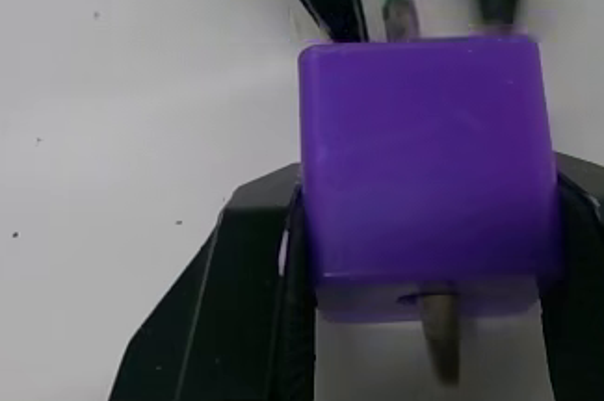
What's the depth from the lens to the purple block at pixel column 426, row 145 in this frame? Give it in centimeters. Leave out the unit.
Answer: 8.1
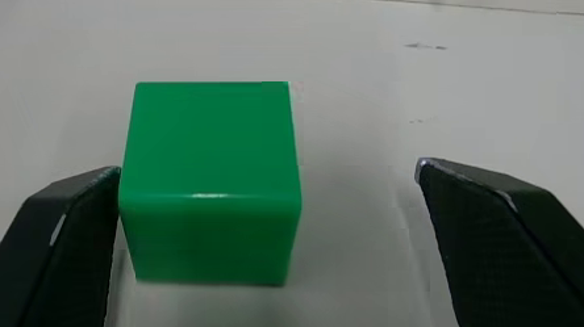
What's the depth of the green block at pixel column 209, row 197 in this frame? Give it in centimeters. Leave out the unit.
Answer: 8.3
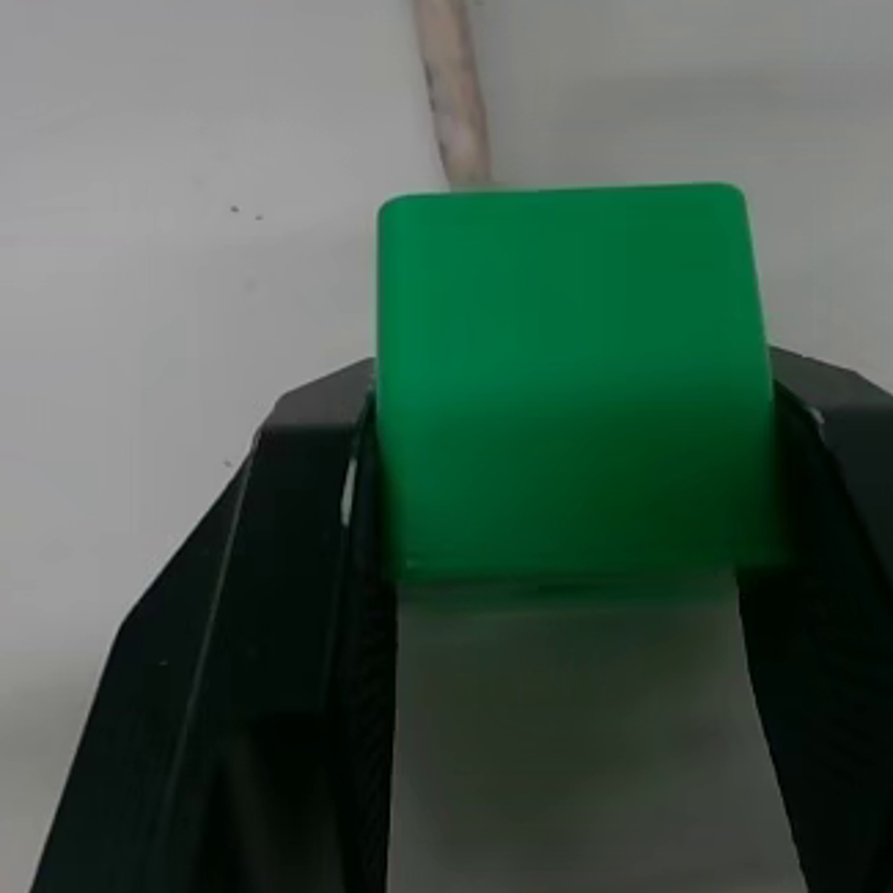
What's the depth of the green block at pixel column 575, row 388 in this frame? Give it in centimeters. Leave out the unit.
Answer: 7.4
